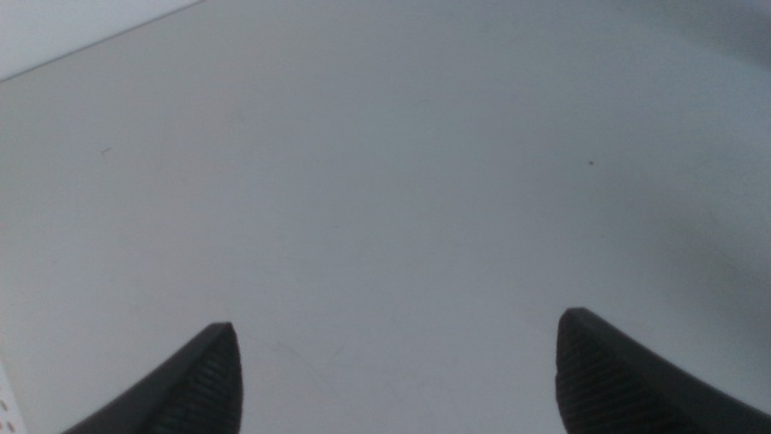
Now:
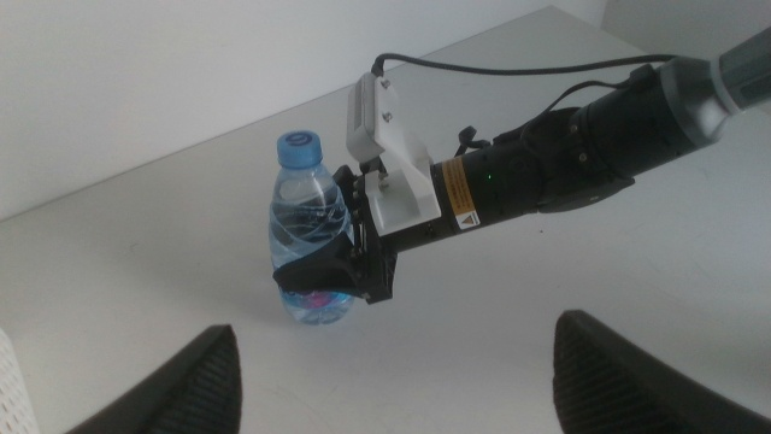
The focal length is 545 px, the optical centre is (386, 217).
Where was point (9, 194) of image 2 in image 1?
out of view
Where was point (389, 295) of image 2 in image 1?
moved
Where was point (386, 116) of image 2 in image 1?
moved
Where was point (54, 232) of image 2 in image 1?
[9, 133]
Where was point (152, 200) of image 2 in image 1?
[124, 96]
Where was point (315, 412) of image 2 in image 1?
[326, 383]
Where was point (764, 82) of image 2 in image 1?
moved
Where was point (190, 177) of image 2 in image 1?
[170, 66]
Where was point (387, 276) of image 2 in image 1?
moved
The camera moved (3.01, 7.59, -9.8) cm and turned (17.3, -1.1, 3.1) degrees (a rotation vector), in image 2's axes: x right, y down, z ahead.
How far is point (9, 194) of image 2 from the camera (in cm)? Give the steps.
Match in image 1: out of view, so can't triangulate
Estimated depth ≈ 57.7 cm
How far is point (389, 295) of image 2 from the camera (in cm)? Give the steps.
Match in image 1: it moved, so can't triangulate
Estimated depth ≈ 40.6 cm
